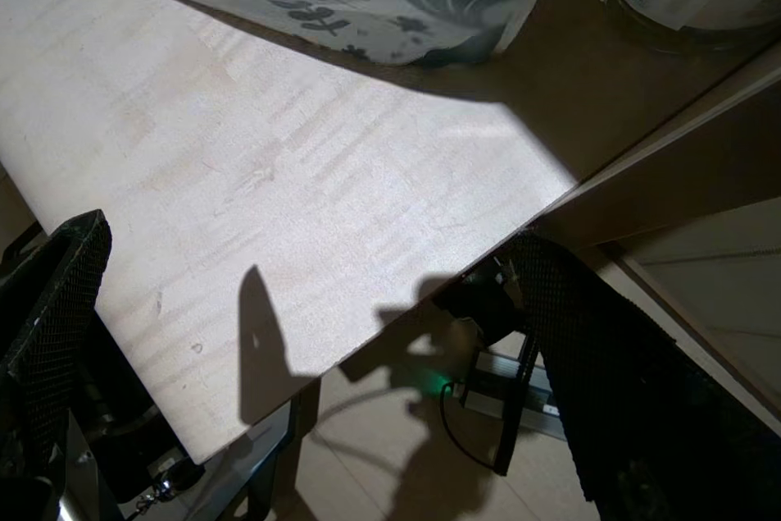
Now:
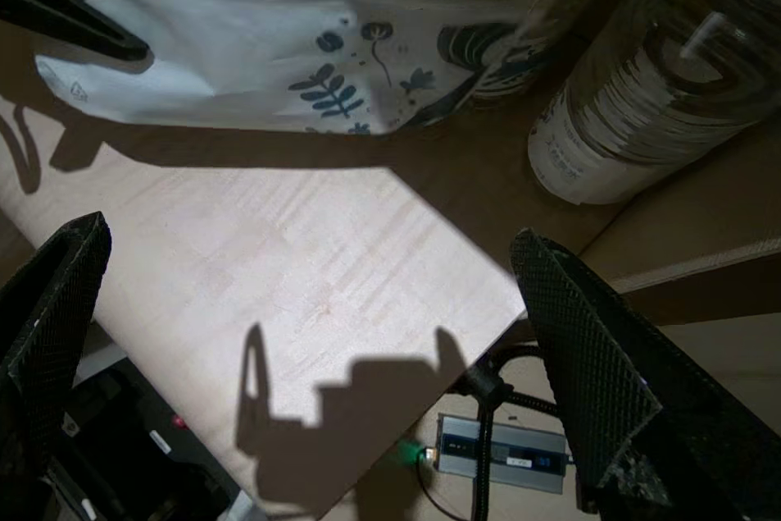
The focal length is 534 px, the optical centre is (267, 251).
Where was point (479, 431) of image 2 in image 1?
[516, 372]
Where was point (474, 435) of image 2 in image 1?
[509, 375]
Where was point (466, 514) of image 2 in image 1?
[488, 458]
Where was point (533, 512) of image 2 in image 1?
[562, 465]
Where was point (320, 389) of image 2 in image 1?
[250, 281]
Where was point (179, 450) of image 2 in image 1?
hidden
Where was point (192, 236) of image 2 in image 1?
[116, 66]
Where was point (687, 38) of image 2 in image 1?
out of view
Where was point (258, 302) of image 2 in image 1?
[187, 158]
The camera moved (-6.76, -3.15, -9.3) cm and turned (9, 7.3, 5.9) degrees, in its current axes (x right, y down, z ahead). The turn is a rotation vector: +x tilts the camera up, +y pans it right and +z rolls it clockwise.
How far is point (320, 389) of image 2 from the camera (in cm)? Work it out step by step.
In image 1: (250, 281)
Lens distortion: small
Without the rotation = (250, 281) rotated by (-9, -7.3, -5.9) degrees = (188, 373)
Parallax in x = 188 - 320 = -132 px
Pixels from centre = 188 - 267 = -79 px
Depth = (focal length * move right - pixels from centre * move ahead) / parallax = (534 * (-6.76) - (-79) * (-9.3)) / (-132) = (-3609.84 - 734.7) / (-132) = -4344.54 / (-132) = 32.9 cm
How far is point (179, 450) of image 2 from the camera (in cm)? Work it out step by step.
In image 1: hidden, so can't triangulate
Depth ~ 87.1 cm
